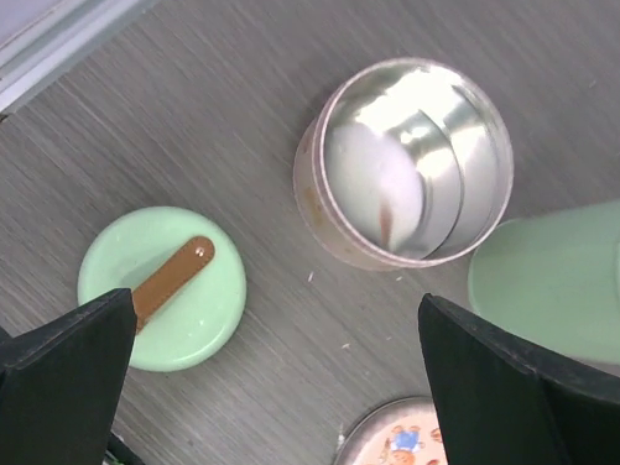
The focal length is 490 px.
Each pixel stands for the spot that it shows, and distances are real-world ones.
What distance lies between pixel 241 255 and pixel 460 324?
0.237 m

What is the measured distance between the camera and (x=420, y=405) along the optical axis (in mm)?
350

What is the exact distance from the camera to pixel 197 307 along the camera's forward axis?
30.4cm

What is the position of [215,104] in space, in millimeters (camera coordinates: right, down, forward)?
(-68, -92, 347)

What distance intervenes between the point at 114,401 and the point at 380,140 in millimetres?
297

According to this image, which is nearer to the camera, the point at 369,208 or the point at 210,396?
the point at 210,396

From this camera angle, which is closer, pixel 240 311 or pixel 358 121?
pixel 240 311

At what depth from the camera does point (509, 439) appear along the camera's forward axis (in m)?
0.092

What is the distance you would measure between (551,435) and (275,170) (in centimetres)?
29.2

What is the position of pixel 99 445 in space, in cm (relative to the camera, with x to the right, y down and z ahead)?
(-5.3, 5.3, 11.6)

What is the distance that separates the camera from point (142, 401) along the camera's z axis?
0.310 meters

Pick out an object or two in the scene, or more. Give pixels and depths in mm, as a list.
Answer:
- steel bowl [405, 158]: 382 mm
- mint lid [165, 290]: 287 mm

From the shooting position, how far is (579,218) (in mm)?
301

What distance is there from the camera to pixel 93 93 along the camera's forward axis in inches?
12.78

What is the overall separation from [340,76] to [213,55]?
97mm

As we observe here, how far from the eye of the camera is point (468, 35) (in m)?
0.414

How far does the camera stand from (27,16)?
34.5cm

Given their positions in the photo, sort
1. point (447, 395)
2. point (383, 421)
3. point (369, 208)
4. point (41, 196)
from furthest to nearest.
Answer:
point (369, 208)
point (383, 421)
point (41, 196)
point (447, 395)
